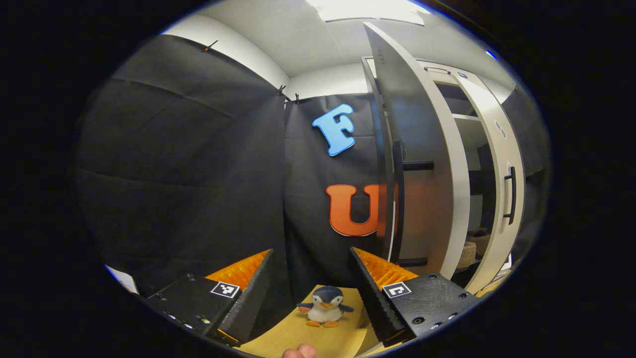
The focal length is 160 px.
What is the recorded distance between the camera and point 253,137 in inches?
30.76

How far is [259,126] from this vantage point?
2.703 feet

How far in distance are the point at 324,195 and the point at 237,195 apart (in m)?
0.456

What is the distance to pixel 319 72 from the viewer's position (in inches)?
63.37

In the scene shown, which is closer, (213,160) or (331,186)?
(213,160)

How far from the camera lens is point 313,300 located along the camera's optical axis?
0.383m

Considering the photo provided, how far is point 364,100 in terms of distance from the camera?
3.025 ft

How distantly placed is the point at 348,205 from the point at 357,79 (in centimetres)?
157.7

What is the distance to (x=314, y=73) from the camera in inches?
64.29

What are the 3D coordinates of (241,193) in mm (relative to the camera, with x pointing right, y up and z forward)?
(-354, -65, 689)

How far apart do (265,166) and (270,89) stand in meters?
0.634

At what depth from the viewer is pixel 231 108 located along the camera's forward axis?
64.3 centimetres

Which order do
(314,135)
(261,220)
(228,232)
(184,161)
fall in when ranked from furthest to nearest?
(314,135)
(261,220)
(228,232)
(184,161)

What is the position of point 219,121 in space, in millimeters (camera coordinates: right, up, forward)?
(-451, 315, 587)

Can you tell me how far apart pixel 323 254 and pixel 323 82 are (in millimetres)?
1940

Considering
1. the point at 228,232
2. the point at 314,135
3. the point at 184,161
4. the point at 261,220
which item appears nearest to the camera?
the point at 184,161

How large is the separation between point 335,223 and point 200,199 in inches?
26.16

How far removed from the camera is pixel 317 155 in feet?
3.090

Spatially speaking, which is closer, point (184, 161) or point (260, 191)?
point (184, 161)

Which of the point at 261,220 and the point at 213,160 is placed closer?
the point at 213,160

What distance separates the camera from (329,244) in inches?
31.97

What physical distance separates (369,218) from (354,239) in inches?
5.99

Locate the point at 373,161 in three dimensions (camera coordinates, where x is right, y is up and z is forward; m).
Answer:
(0.316, 0.128, 0.842)
